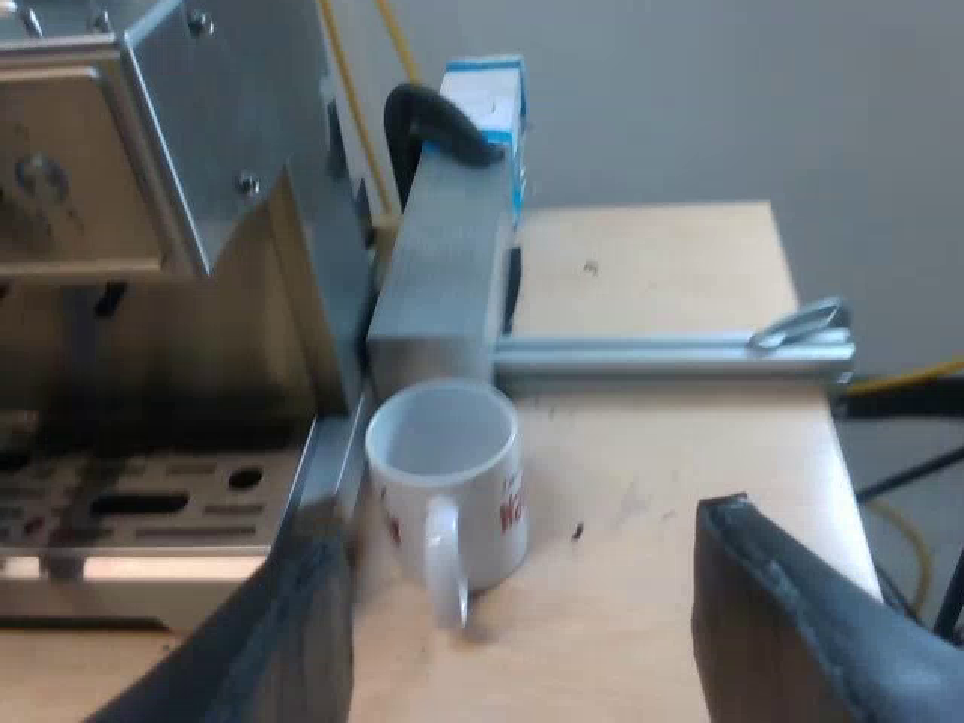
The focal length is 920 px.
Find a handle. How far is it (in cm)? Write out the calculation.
Location: (446, 583)
Opposite edges: (435, 498), (452, 626)
Size in pixels = sqrt((452 - 435)^2 + (626 - 498)^2) = 129 px
True size: about 6.4 cm
Distance from the camera = focal length * true size / size in pixels = 920 * 6.4 / 129 = 45.6 cm
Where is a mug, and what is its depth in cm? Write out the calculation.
Location: (443, 452)
Opposite edges: (435, 382), (462, 626)
Size in pixels = sqrt((462 - 435)^2 + (626 - 382)^2) = 245 px
True size: about 13.5 cm
Distance from the camera = focal length * true size / size in pixels = 920 * 13.5 / 245 = 50.7 cm
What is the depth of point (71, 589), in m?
0.487
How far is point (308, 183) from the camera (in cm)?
50.6
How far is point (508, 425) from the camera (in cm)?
49.4
